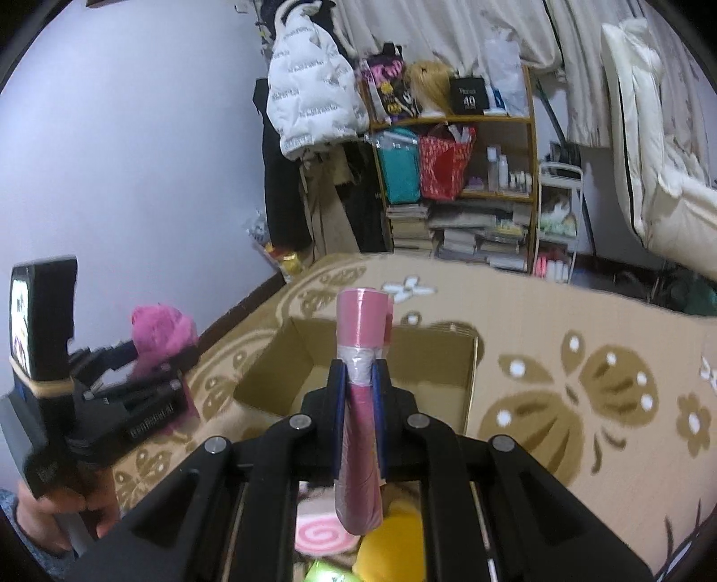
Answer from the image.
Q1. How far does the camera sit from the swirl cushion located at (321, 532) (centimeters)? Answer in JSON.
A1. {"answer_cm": 19.3}

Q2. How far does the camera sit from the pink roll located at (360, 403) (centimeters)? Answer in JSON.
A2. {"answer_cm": 10.7}

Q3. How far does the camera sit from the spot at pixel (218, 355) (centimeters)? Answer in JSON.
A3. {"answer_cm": 52.1}

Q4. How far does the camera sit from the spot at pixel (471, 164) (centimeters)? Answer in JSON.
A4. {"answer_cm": 108.6}

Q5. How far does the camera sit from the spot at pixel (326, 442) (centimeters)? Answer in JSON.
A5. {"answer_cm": 6.9}

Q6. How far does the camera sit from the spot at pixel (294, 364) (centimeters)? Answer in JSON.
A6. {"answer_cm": 38.1}

